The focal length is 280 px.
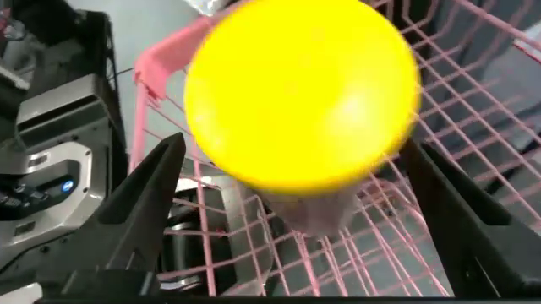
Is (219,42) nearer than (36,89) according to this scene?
Yes

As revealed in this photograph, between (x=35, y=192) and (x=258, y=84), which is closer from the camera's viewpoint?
(x=258, y=84)

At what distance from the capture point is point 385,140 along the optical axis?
70mm

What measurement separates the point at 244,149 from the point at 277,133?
0.010 meters

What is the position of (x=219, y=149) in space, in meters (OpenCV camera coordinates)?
(-0.014, 0.000, 0.079)

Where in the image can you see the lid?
[301,93]

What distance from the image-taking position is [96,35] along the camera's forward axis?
519 mm

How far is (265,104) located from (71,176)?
1.307 feet

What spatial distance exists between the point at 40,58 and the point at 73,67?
83 mm

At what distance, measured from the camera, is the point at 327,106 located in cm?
7.4

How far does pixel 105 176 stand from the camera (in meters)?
0.369

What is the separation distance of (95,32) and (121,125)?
21.1 cm

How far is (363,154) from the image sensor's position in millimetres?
69

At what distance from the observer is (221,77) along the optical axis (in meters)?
0.086

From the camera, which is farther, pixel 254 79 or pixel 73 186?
pixel 73 186

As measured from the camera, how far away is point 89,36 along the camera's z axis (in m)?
0.518

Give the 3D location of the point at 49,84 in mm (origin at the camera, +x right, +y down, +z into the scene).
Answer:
(-380, -116, 472)

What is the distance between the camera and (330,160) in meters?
0.071
